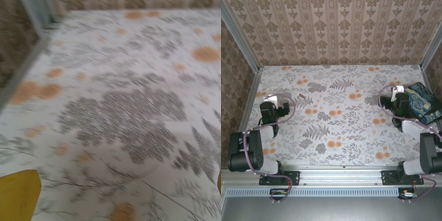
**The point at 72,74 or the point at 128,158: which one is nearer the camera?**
point at 128,158

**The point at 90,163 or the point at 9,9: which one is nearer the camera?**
point at 90,163

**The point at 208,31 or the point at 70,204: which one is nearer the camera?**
point at 70,204

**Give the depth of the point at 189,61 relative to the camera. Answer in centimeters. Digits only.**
26.3

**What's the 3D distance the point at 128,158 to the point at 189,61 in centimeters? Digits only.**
17.8

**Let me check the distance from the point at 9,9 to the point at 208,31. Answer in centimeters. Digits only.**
37.8

